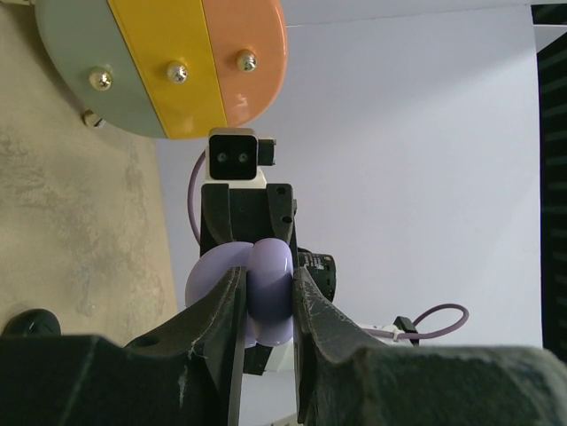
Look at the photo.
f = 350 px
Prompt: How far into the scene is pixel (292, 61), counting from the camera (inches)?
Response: 30.8 inches

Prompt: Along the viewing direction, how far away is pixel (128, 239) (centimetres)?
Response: 51.9 centimetres

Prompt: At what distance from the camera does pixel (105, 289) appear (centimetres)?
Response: 42.8 centimetres

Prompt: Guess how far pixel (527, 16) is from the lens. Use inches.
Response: 32.9 inches

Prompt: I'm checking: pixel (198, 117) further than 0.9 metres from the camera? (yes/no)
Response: No

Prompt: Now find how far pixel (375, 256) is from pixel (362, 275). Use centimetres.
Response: 5.4 centimetres

